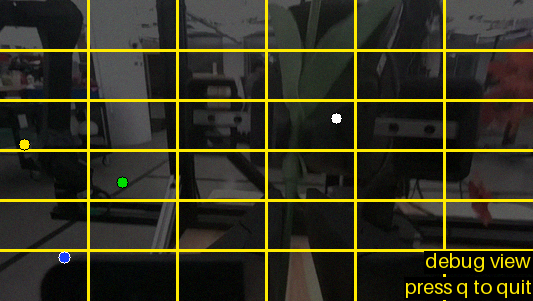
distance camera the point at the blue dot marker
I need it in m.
1.67 meters
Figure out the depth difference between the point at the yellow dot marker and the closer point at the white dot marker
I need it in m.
2.84 meters
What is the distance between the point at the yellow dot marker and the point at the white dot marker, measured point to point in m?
3.93 meters
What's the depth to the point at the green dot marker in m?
2.82 meters
